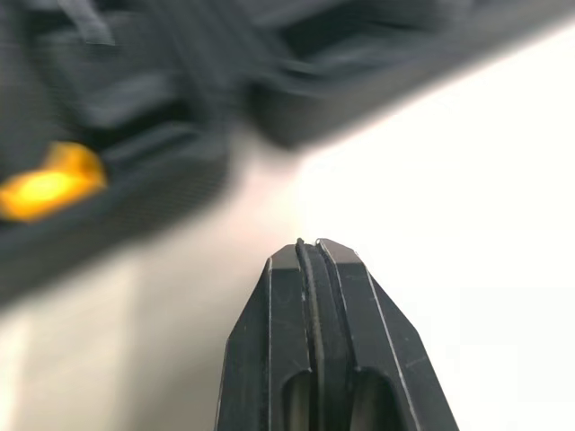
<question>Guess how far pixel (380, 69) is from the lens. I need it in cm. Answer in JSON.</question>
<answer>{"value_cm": 11.0}</answer>
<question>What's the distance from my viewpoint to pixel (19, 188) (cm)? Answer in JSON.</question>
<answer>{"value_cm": 9.7}</answer>
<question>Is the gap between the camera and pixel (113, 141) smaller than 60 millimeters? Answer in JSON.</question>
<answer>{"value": false}</answer>
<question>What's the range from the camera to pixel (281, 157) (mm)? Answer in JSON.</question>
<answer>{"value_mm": 119}</answer>
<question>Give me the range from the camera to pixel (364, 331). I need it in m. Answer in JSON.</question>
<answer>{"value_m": 0.061}</answer>
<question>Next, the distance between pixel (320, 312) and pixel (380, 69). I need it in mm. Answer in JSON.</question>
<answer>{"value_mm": 82}</answer>
